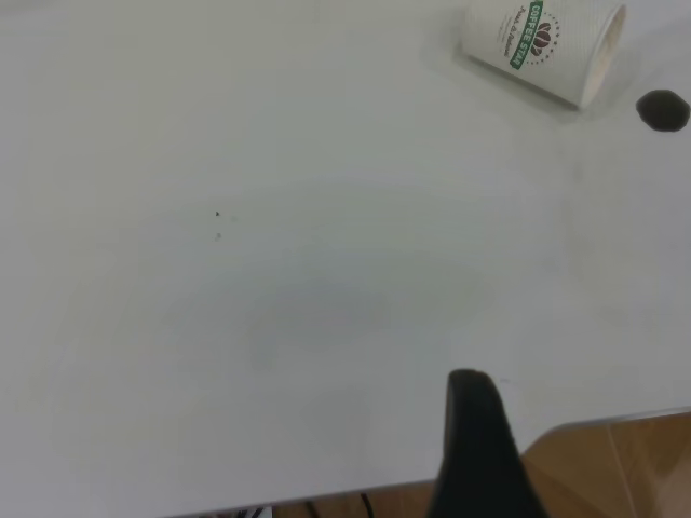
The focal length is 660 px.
depth at the point at (179, 365) (inches) = 19.8
the point at (396, 51) distance from the point at (617, 445) (inches) = 42.1
distance the point at (9, 105) to the point at (631, 495) (inches) = 50.6
straight-line distance the point at (286, 502) to the point at (179, 365) (inches) = 5.1
farthest of the point at (617, 445) and the point at (396, 51) = point at (617, 445)
the point at (286, 502)-the point at (631, 495) closer to camera = point at (286, 502)
distance camera to the point at (9, 105) (inches) = 24.2
